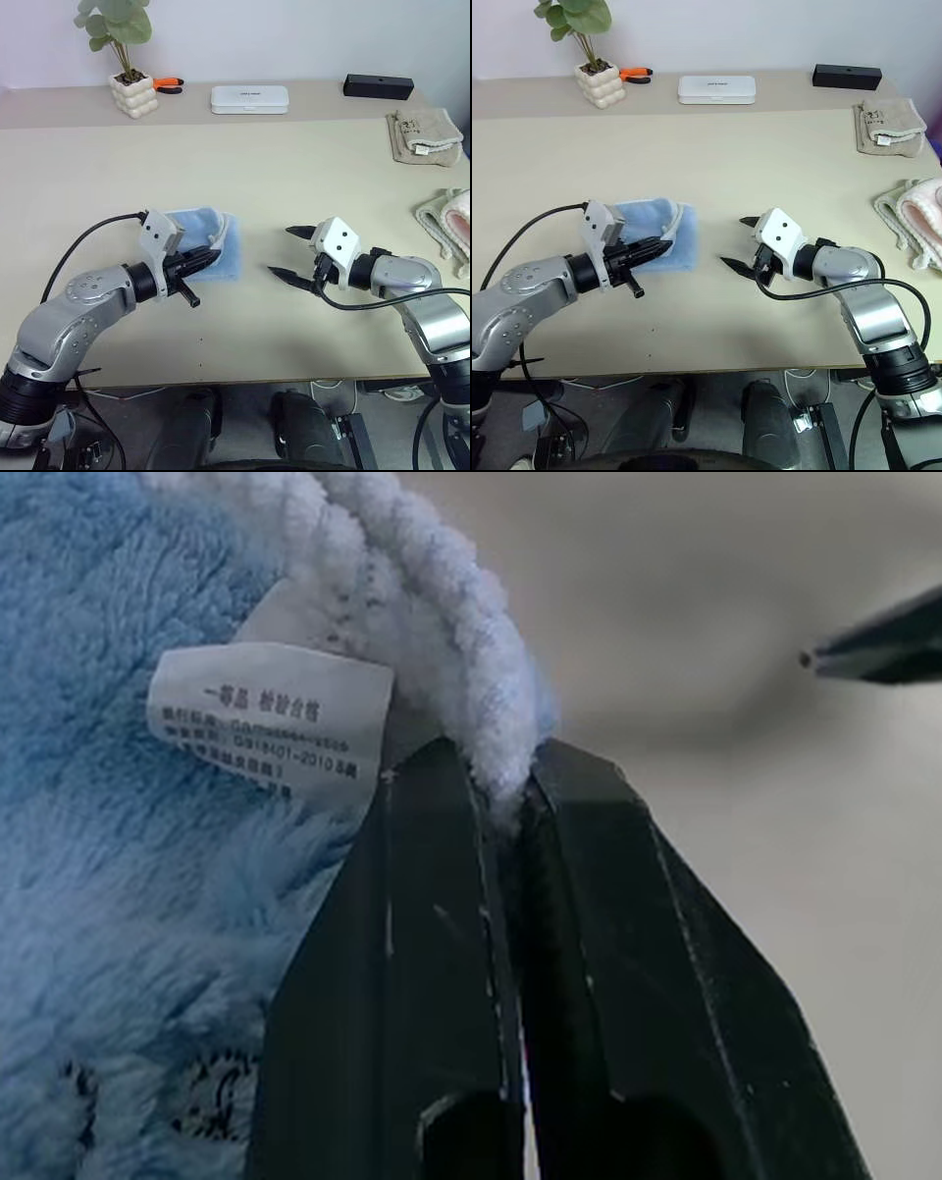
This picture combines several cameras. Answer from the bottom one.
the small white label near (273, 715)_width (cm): 1.5
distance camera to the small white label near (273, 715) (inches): 4.3
